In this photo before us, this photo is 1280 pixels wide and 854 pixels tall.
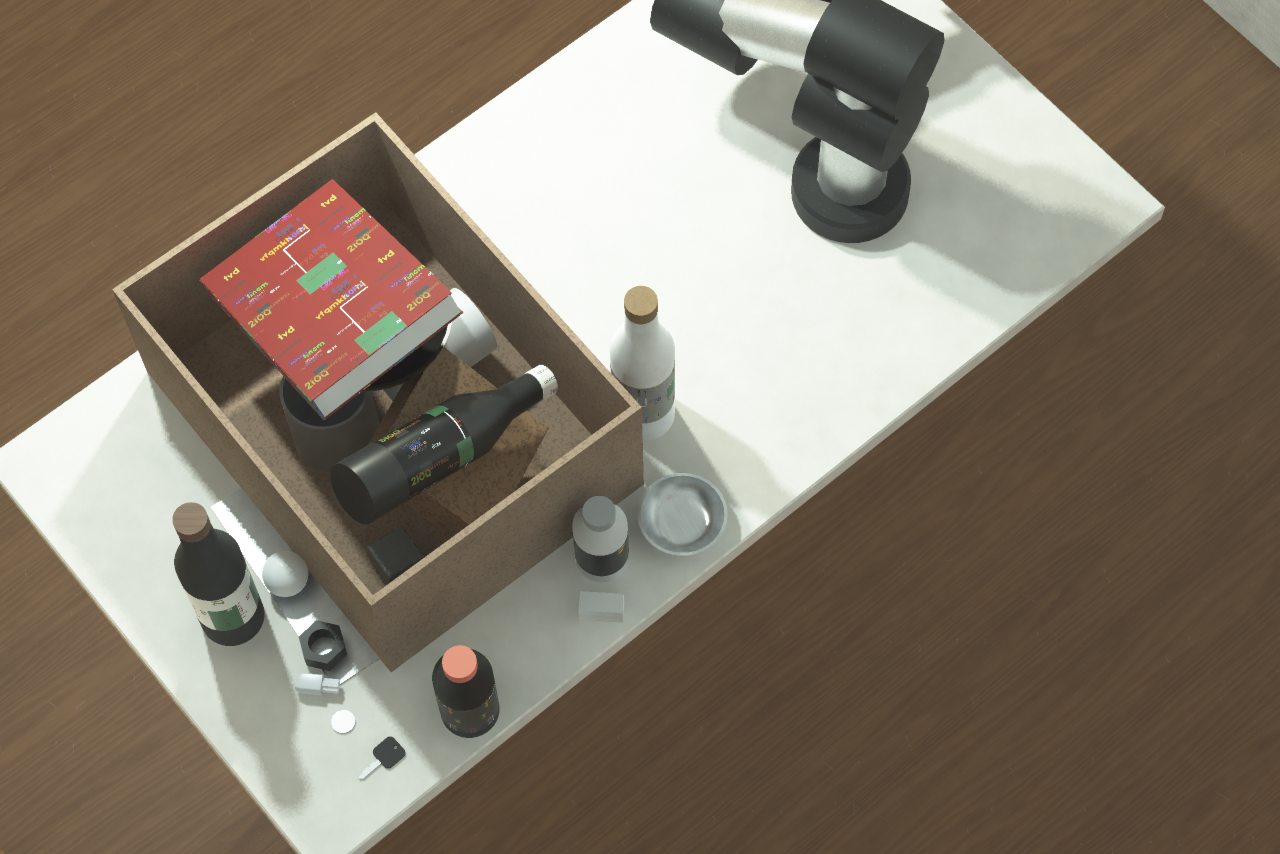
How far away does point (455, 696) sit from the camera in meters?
2.236

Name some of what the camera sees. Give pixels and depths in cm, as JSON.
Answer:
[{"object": "plug", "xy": [316, 684], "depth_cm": 232.9}]

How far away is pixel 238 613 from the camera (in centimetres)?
230.4

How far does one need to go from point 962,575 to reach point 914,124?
94.6cm

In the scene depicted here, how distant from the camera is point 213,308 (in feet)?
8.089

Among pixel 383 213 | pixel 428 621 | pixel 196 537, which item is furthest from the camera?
pixel 383 213

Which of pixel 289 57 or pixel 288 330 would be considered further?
pixel 289 57

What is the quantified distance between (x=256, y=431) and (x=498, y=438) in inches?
11.38

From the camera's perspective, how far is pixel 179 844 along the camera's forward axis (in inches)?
121.80

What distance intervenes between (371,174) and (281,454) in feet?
0.939

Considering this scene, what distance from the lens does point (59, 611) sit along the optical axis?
126.97 inches

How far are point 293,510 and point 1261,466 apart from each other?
1.529m

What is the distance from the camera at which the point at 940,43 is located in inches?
92.44

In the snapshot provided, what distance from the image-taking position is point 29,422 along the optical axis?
3339 millimetres

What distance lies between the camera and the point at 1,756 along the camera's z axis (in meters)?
3.144

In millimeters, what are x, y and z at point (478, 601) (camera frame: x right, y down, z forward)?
(-150, 162, 2365)

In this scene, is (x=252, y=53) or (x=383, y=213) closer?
(x=383, y=213)

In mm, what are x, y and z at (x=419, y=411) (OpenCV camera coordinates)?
(-200, -14, 2309)
